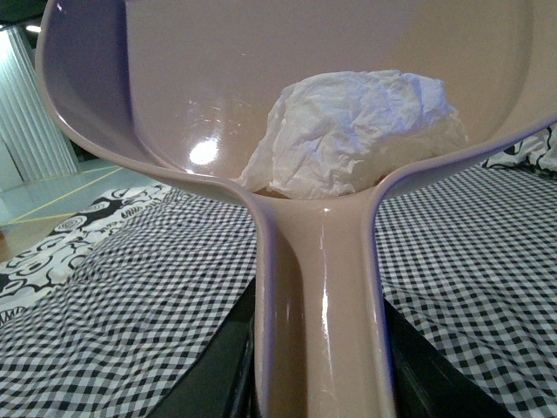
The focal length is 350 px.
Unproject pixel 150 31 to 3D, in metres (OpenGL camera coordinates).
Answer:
(-0.074, 0.105, -0.199)

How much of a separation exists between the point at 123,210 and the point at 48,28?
4.439 ft

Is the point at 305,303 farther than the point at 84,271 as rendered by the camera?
No

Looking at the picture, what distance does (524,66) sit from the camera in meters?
0.15

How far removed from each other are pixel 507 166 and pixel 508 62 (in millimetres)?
1076

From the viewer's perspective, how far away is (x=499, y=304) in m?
0.52

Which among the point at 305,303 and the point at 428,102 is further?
the point at 428,102

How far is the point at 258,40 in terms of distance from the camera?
0.19 m

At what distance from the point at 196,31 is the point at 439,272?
1.958ft

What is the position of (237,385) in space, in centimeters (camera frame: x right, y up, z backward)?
(-0.8, -3.3, -6.6)

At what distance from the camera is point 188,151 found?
17.3 centimetres

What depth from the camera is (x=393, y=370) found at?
0.07 m

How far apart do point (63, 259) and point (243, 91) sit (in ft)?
3.47

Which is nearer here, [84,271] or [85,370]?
[85,370]

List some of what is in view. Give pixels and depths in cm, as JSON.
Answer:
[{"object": "trash", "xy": [357, 131], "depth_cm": 11.2}, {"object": "pale pinkish-grey dustpan", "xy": [175, 78], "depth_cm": 19.2}]

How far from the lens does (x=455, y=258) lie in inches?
26.26

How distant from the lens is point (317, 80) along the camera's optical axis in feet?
0.41

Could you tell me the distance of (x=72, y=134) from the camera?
12.5 centimetres
